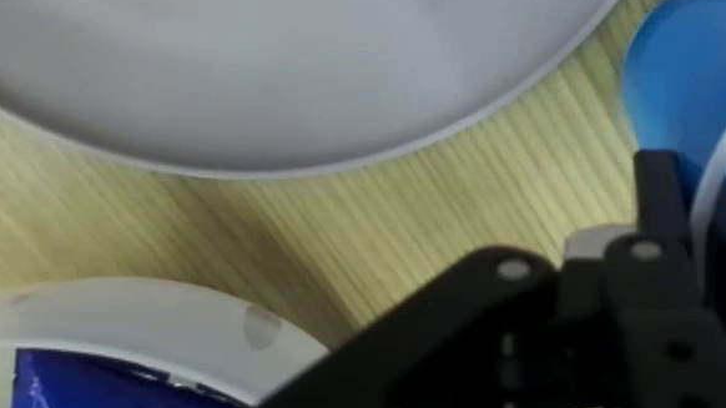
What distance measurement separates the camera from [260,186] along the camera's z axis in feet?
0.998

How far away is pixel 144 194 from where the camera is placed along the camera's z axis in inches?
12.24

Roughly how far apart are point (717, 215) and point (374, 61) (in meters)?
0.155

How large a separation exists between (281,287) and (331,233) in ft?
0.090

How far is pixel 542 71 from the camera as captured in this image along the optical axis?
10.40 inches

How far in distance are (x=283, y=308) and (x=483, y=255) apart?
0.206 meters

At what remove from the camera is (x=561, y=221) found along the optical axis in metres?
0.295

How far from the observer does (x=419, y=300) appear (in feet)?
0.388

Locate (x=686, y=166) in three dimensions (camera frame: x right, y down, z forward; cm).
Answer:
(5.7, -0.6, 15.5)

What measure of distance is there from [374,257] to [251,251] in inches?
1.61

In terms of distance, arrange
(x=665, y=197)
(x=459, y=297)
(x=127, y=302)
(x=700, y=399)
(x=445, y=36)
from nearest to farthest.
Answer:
1. (x=700, y=399)
2. (x=459, y=297)
3. (x=665, y=197)
4. (x=127, y=302)
5. (x=445, y=36)

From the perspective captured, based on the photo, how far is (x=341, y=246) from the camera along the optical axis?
1.017 ft

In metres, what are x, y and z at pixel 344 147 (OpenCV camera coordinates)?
(-0.005, -0.018, 0.289)

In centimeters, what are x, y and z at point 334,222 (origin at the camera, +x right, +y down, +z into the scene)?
(-0.8, 0.6, 30.6)

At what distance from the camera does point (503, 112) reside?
0.283 metres

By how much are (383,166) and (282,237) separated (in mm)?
43

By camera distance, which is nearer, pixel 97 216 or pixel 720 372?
pixel 720 372

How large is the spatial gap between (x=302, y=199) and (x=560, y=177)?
0.084 metres

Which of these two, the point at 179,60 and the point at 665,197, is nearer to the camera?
the point at 665,197

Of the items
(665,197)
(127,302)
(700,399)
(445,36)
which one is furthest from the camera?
(445,36)

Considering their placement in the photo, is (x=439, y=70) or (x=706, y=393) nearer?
(x=706, y=393)

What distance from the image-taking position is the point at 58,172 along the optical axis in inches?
12.28

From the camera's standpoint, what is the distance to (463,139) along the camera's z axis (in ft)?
0.946
